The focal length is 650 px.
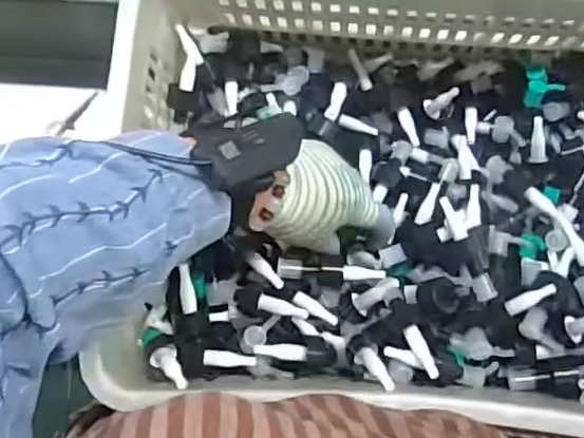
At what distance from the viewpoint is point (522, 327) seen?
0.522 meters

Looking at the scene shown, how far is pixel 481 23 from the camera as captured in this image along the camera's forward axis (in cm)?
54.6

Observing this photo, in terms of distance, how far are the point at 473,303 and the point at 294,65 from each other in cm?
28.1

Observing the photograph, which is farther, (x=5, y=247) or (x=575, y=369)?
(x=575, y=369)

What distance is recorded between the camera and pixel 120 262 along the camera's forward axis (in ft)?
1.164

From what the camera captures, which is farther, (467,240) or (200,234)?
(467,240)

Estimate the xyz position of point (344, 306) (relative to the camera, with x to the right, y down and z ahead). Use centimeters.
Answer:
(4.6, 7.3, 55.6)

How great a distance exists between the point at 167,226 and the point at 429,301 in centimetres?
24.7

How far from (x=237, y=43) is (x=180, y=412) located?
0.407m

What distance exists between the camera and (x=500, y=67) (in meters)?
0.626

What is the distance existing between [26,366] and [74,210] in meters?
0.082

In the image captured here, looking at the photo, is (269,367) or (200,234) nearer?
(200,234)

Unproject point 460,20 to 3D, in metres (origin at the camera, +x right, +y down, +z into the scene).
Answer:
(0.145, -0.171, 0.541)

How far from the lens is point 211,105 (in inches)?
24.54

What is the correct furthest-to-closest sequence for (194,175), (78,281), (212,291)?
(212,291) → (194,175) → (78,281)

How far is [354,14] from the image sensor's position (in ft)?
1.810

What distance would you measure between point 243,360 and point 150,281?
17.1 centimetres

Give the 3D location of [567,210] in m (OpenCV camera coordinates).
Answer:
(0.255, -0.009, 0.590)

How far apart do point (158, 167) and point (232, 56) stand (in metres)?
0.270

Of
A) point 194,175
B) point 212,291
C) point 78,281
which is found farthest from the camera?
point 212,291

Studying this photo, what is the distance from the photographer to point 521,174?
594mm

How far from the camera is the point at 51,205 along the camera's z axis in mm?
323

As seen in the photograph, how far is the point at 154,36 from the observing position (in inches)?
21.77
